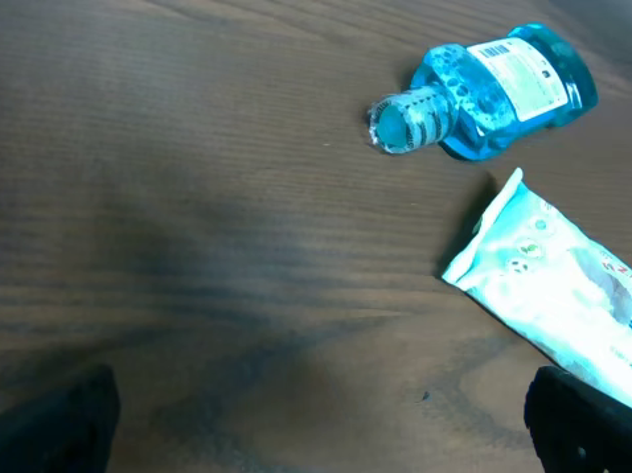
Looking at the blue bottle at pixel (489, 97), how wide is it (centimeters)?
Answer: 6.7 cm
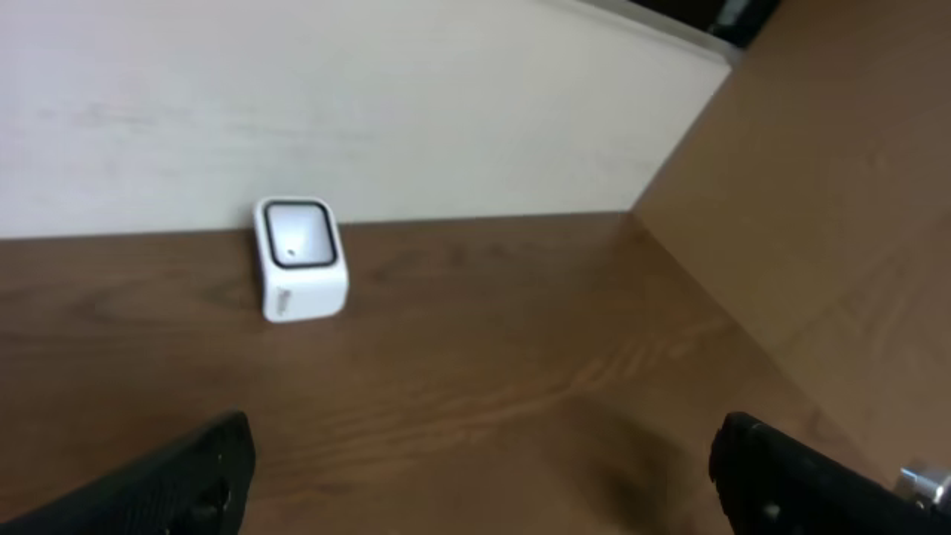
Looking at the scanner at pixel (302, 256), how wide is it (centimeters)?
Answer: 8.6 cm
